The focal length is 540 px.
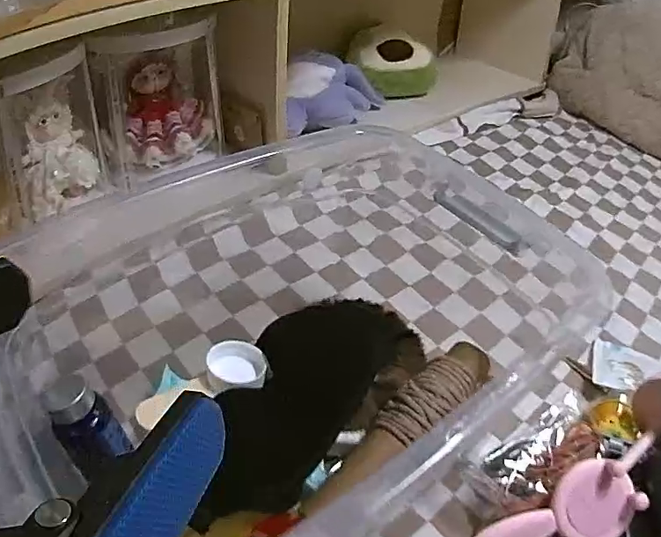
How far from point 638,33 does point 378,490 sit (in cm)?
109.1

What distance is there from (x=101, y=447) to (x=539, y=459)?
0.336 meters

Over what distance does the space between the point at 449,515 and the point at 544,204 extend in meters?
0.523

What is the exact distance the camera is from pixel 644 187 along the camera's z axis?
83.5cm

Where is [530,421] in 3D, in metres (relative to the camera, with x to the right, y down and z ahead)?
(0.187, 0.150, 0.488)

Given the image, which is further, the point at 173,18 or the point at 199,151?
the point at 199,151

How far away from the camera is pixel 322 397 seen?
401 millimetres

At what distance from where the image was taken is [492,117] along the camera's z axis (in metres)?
0.945

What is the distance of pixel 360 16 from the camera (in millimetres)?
982

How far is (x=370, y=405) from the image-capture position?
1.384ft

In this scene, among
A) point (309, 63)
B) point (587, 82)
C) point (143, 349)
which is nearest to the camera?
point (143, 349)

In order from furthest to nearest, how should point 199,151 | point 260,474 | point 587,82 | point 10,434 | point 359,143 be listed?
point 587,82
point 199,151
point 359,143
point 260,474
point 10,434

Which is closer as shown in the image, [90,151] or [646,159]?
[90,151]

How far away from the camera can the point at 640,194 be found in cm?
81.8

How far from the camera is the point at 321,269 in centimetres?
62.5

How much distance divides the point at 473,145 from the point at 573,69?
35.4 cm

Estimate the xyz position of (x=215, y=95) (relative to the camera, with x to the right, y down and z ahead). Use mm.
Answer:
(-158, -220, 681)

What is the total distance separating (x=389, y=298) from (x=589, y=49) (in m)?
0.781

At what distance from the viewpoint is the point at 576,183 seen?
2.698 ft

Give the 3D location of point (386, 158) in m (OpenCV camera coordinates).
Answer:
(0.049, -0.099, 0.482)

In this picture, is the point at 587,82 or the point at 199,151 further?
the point at 587,82

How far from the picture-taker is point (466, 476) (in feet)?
1.444

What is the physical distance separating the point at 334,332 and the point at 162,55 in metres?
0.464
